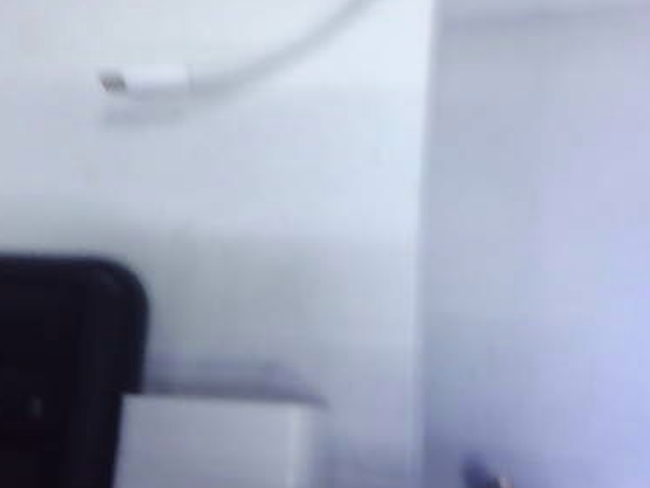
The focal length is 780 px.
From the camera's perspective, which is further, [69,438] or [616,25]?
[616,25]

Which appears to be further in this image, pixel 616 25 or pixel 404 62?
pixel 616 25

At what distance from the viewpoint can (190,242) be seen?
0.206 meters

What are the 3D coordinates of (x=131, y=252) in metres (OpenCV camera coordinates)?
(-0.052, 0.002, 0.207)

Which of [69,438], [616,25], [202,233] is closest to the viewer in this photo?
[69,438]

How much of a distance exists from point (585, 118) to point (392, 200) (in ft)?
0.232

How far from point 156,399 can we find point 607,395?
0.120 m

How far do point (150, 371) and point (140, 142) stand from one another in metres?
0.064

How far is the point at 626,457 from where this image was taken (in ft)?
0.687

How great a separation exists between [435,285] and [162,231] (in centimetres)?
7.9

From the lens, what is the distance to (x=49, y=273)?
0.192m

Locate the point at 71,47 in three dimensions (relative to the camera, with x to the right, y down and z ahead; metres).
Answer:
(-0.073, -0.057, 0.225)

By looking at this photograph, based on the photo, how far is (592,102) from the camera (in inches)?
9.19

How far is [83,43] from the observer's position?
225 millimetres

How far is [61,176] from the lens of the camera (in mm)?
216

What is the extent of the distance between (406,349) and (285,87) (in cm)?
7.7

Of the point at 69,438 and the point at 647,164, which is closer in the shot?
the point at 69,438

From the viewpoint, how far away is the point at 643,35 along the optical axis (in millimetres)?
238

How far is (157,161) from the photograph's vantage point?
0.213 meters

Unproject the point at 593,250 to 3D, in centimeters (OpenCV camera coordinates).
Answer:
(7.5, 0.2, 22.4)

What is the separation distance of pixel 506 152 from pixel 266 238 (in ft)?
0.255

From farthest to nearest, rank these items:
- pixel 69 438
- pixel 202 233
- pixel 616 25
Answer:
pixel 616 25
pixel 202 233
pixel 69 438

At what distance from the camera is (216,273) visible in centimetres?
20.3
